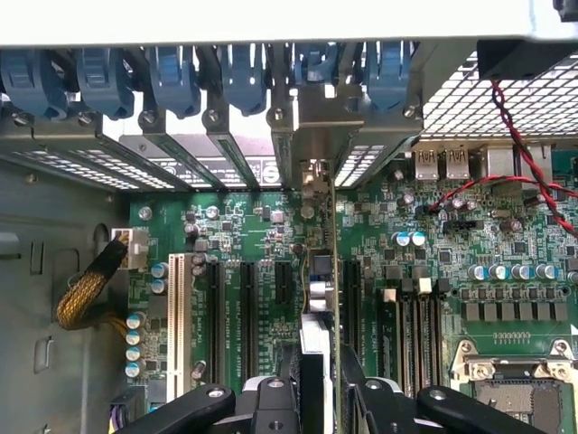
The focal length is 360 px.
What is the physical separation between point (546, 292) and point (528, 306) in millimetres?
19

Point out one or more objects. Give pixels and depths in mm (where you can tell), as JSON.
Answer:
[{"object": "gpu", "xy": [321, 271]}, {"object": "blue slot clips", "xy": [171, 77], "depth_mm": 96}, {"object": "green motherboard", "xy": [243, 226], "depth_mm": 220}, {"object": "yellow braided cable", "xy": [86, 295]}]

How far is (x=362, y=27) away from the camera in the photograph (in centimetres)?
7.0

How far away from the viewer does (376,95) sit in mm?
101

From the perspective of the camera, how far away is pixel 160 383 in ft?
0.682

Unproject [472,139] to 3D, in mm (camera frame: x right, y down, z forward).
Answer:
(97, -43, 186)

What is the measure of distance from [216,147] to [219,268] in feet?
0.341

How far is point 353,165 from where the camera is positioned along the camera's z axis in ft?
0.513

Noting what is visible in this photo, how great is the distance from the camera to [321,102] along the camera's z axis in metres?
0.110

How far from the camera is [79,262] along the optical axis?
0.183m

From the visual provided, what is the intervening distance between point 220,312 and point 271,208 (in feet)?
0.230

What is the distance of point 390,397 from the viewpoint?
0.331 ft

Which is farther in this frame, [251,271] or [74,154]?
[251,271]

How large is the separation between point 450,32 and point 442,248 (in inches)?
6.60

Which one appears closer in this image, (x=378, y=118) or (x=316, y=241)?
(x=378, y=118)

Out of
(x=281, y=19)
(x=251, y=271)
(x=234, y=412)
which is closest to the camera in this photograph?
(x=281, y=19)

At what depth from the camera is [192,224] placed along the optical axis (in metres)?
0.215

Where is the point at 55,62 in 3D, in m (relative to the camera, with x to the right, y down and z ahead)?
(-0.068, -0.046, 0.103)
